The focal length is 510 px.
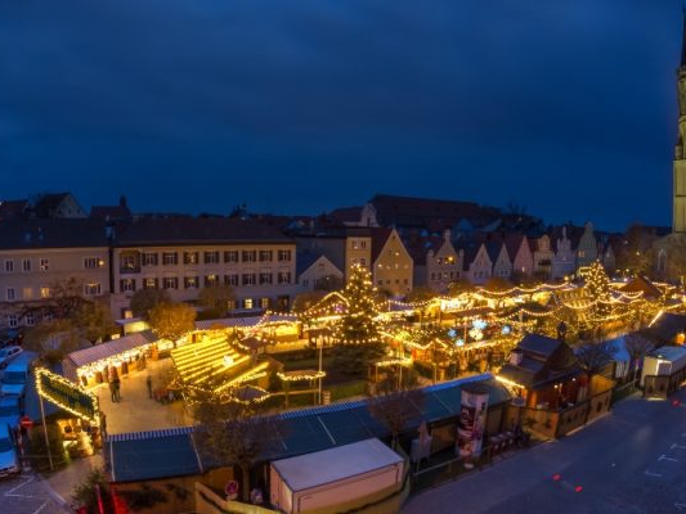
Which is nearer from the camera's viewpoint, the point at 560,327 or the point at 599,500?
the point at 599,500

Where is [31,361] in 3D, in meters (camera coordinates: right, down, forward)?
(-16.55, 5.57, 26.35)

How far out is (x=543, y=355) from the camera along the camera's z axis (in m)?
22.5

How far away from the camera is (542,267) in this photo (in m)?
63.7

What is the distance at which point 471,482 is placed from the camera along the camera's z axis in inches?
698

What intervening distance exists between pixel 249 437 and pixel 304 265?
1271 inches

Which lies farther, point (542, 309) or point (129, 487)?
point (542, 309)

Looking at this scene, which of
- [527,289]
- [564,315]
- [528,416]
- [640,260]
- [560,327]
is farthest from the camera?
[640,260]

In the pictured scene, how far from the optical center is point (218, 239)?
42.5 meters

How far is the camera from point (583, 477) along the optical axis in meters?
18.2

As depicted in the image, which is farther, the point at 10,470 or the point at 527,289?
the point at 527,289

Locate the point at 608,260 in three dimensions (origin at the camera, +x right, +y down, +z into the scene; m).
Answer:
(38.16, 0.47, 76.19)

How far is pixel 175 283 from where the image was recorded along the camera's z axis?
40.8 meters

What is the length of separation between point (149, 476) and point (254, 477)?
3161 millimetres

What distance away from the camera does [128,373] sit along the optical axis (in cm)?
2682

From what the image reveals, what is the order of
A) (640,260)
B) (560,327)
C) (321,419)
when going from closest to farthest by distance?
(321,419), (560,327), (640,260)

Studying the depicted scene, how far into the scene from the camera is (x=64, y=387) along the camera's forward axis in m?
18.6

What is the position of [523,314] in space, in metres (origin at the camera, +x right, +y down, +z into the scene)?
(12.57, 4.02, 36.65)

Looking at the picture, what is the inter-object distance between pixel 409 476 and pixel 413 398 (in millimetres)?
2749

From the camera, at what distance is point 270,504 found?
1463 cm

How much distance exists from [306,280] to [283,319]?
45.6ft

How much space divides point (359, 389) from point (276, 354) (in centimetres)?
780

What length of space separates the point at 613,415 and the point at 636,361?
7638 millimetres
